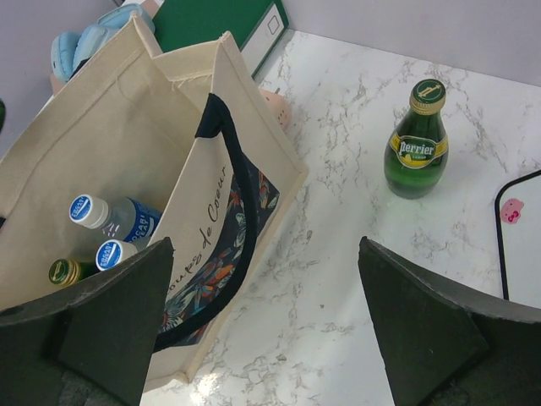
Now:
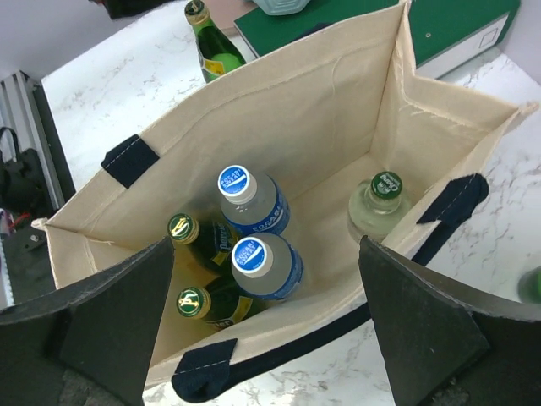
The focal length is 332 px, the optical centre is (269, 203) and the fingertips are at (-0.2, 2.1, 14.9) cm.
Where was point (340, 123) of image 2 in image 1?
[169, 132]
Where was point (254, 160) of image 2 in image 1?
[115, 195]
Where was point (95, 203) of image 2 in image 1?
out of view
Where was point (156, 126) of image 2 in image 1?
out of view
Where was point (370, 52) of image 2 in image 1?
[139, 63]
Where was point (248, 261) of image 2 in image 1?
[109, 260]
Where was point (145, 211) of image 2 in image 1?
[23, 273]
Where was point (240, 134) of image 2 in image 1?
[85, 176]
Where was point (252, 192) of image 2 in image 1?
[103, 210]
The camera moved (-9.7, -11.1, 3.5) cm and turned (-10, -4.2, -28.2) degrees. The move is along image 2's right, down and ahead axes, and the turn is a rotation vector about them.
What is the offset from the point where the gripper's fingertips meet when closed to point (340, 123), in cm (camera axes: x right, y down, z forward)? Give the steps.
Same point in image 1: (169, 132)
Lens distortion: small
Corrected for the turn = (169, 132) rotated by (10, 4.2, 28.2) degrees = (250, 36)
Parallax in x = 250 - 340 = -90 px
Pixels from centre = 250 - 269 = -19 px
Depth = (focal length * move right - pixels from centre * move ahead) / parallax = (332 * (-9.7) - (-19) * 3.5) / (-90) = (-3220.4 - (-66.5)) / (-90) = -3153.9 / (-90) = 35.0 cm
Right of the camera = (x - centre x) * depth / focal length = (340 - 269) * 35.0 / 332 = 7.5 cm
Down from the camera = (y - centre y) * depth / focal length = (123 - 203) * 35.0 / 332 = -8.4 cm
From the fingertips = (right, down, depth) - fingertips = (7.5, -8.4, 35.0) - (-0.2, 2.1, 14.9) = (7.7, -10.5, 20.1) cm
Between the fingers? no
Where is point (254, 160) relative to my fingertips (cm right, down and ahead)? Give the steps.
Same point in image 1: (115, 195)
Lens distortion: small
Corrected for the turn = (115, 195) rotated by (10, 4.2, 28.2) degrees = (174, 72)
Parallax in y = 72 - 160 = -88 px
Pixels from centre = 72 - 203 = -131 px
Depth = (focal length * move down - pixels from centre * move ahead) / parallax = (332 * (-11.1) - (-131) * 3.5) / (-88) = (-3685.2 - (-458.5)) / (-88) = -3226.7 / (-88) = 36.7 cm
Right of the camera = (x - centre x) * depth / focal length = (254 - 269) * 36.7 / 332 = -1.7 cm
Down from the camera = (y - centre y) * depth / focal length = (160 - 203) * 36.7 / 332 = -4.8 cm
From the fingertips = (right, down, depth) - fingertips = (-1.7, -4.8, 36.7) - (-0.2, 2.1, 14.9) = (-1.5, -6.9, 21.8) cm
Between the fingers? no
